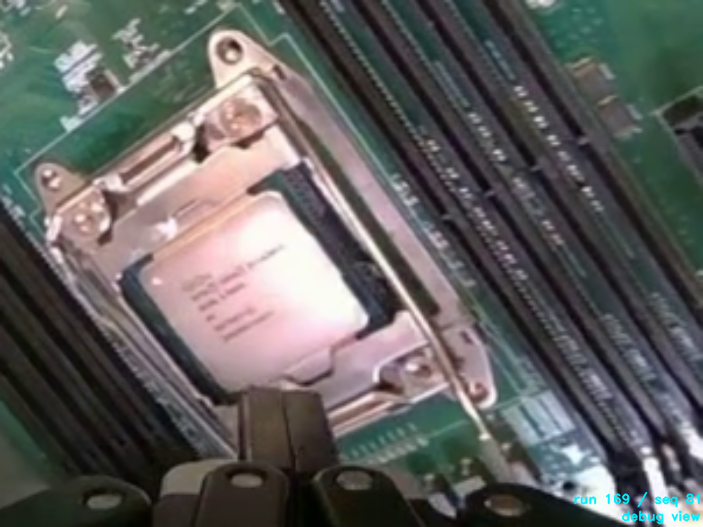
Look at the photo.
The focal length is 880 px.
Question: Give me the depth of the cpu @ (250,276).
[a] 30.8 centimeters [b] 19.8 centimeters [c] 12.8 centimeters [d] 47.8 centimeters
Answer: [b] 19.8 centimeters

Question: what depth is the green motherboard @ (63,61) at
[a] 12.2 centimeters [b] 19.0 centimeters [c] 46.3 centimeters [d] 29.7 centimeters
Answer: [b] 19.0 centimeters

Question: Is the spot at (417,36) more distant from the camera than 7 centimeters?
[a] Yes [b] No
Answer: [a] Yes

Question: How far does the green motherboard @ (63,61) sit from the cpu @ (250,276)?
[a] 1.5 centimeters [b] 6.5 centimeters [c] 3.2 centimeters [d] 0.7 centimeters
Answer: [b] 6.5 centimeters

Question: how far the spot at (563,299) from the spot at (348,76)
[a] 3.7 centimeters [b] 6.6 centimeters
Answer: [b] 6.6 centimeters

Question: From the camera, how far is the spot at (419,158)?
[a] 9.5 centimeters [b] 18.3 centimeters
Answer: [b] 18.3 centimeters

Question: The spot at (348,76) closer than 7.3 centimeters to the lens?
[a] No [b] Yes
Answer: [a] No

